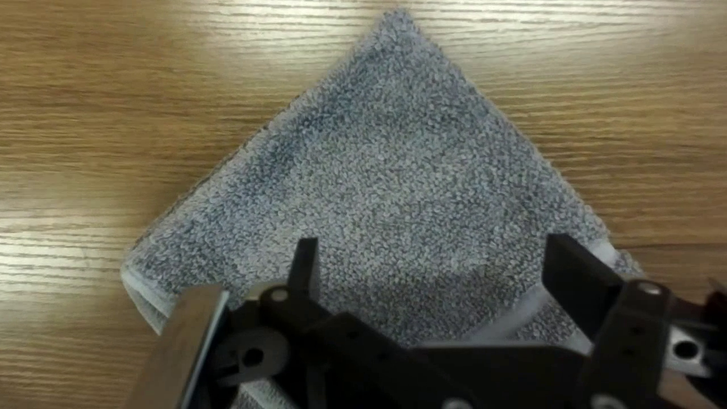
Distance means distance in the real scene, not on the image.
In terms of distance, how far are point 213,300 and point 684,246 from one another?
0.218 m

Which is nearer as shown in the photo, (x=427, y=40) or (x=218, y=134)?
(x=427, y=40)

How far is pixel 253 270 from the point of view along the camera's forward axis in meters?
0.200

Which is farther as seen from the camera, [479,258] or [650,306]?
[479,258]

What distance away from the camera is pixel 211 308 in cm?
10.7

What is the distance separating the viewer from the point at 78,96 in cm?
21.0

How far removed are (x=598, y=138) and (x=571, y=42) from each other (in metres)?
0.047

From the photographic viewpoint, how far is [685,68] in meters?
0.192

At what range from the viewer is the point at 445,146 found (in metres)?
0.190

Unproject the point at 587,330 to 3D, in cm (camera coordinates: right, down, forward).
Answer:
(7.3, 4.1, 13.8)

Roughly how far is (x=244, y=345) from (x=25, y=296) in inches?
7.70

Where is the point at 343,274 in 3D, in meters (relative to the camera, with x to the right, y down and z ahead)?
(-0.010, 0.033, 0.201)

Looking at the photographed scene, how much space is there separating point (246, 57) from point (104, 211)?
10.9 cm

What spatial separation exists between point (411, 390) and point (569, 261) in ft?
0.310

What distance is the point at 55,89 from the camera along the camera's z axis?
21.0cm

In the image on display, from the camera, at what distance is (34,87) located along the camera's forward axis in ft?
0.690

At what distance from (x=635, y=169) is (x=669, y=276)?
0.187 ft

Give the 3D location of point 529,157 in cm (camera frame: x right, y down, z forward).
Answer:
(7.4, -2.2, 18.8)

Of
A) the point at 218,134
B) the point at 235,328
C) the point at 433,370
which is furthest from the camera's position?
the point at 218,134

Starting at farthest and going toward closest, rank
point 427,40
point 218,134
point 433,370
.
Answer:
point 218,134 → point 427,40 → point 433,370

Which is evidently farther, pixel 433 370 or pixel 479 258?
pixel 479 258

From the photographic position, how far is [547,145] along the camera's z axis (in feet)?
0.661

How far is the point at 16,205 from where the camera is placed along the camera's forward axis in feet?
0.722
